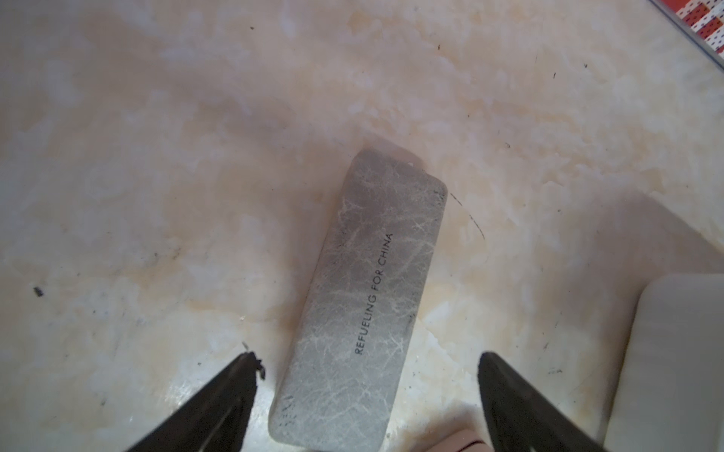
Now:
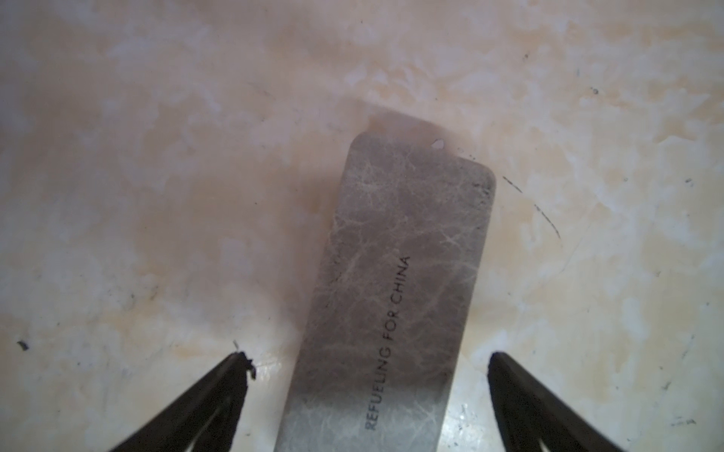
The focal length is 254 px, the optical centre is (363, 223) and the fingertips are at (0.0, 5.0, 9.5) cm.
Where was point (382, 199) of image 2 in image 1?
[377, 193]
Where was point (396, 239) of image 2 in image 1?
[384, 221]
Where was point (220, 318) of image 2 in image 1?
[233, 278]
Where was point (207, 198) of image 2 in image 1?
[232, 180]
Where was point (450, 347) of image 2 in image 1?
[414, 298]
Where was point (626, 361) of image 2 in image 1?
[522, 327]
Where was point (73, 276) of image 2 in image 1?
[100, 233]
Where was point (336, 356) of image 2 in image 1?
[339, 299]
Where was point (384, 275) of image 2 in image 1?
[375, 245]
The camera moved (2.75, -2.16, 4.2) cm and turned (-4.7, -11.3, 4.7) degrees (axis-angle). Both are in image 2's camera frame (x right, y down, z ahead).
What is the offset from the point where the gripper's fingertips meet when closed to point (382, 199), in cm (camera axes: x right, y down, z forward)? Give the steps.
Match in image 1: (377, 193)
Lens distortion: small
With the camera's turn undone = (377, 193) rotated by (4.7, 11.3, -4.7) degrees = (425, 167)
Disparity in x = 425 - 382 = 43 px
Pixels from centre = 425 - 363 = 62 px
Depth = (focal length * move right - pixels from centre * move ahead) / disparity = (254 * 2.75 - 62 * 4.2) / 43 = (698.5 - 260.4) / 43 = 438.1 / 43 = 10.2 cm
Right of the camera = (x - centre x) * depth / focal length = (382 - 363) * 10.2 / 254 = 0.8 cm
Down from the camera = (y - centre y) * depth / focal length = (199 - 223) * 10.2 / 254 = -1.0 cm
From the fingertips = (right, down, depth) - fingertips = (0.8, -1.0, 10.2) - (0.0, 5.0, 9.5) = (0.8, -6.0, 0.7) cm
Between the fingers? no
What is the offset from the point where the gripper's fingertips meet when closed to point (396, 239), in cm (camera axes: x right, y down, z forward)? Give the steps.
Match in image 1: (384, 221)
Lens distortion: small
With the camera's turn undone = (384, 221) rotated by (4.7, 11.3, -4.7) degrees = (435, 196)
Disparity in y = 196 - 239 = -43 px
Pixels from centre = 196 - 223 = -27 px
Depth = (focal length * move down - pixels from centre * move ahead) / disparity = (254 * (-2.16) - (-27) * 4.2) / (-43) = (-548.64 - (-113.4)) / (-43) = -435.24 / (-43) = 10.1 cm
Right of the camera = (x - centre x) * depth / focal length = (396 - 363) * 10.1 / 254 = 1.3 cm
Down from the camera = (y - centre y) * depth / focal length = (239 - 223) * 10.1 / 254 = 0.6 cm
From the fingertips = (right, down, depth) - fingertips = (1.3, 0.6, 10.1) - (0.0, 5.0, 9.5) = (1.3, -4.4, 0.6) cm
Between the fingers? no
